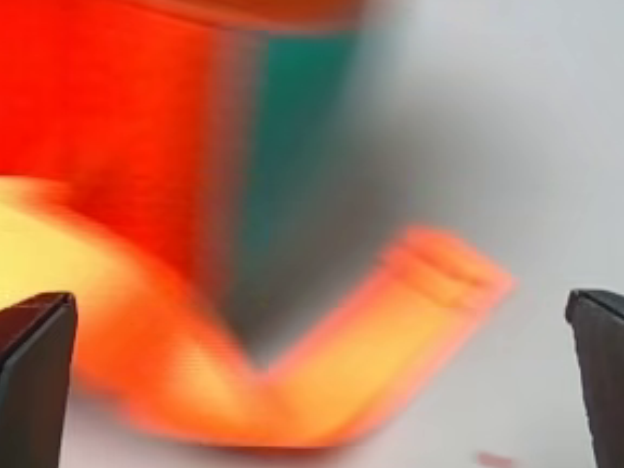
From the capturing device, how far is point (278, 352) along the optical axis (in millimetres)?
208

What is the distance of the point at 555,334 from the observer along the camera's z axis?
220mm

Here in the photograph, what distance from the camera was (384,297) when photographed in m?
0.221

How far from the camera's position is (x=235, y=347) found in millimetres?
207

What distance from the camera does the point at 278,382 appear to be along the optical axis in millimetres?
202

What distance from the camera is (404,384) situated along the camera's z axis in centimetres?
20.6
